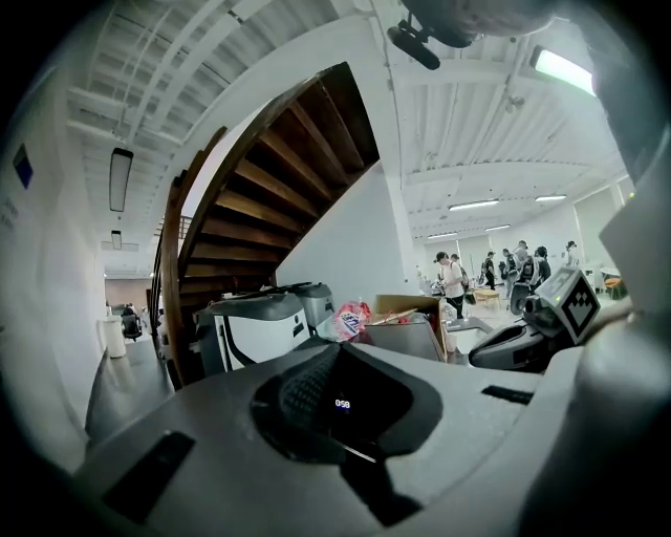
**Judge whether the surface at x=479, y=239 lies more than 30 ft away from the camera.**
no

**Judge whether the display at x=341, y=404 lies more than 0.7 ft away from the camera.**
yes

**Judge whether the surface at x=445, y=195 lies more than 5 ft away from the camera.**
yes

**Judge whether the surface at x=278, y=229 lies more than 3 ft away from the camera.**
yes

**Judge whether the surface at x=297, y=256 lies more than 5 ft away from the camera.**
yes

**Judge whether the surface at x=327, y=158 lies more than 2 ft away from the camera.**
yes

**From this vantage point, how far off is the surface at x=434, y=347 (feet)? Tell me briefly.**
I'd say 1.6 ft.

